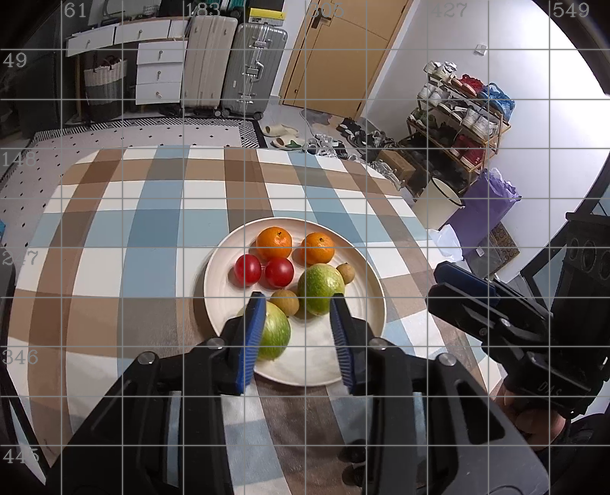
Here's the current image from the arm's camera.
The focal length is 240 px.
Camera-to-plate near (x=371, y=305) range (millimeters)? Around 261 millimeters.
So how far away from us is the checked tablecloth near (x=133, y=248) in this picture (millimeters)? 225 millimeters.
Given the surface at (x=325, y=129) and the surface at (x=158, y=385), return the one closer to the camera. The surface at (x=158, y=385) is closer.
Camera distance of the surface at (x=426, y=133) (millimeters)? It's roughly 1347 millimeters from the lens.
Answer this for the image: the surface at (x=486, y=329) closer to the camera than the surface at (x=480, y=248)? Yep
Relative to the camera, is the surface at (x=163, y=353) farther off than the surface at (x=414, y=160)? Nope
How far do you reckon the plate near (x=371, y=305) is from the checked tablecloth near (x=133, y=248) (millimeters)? It's about 290 millimeters.
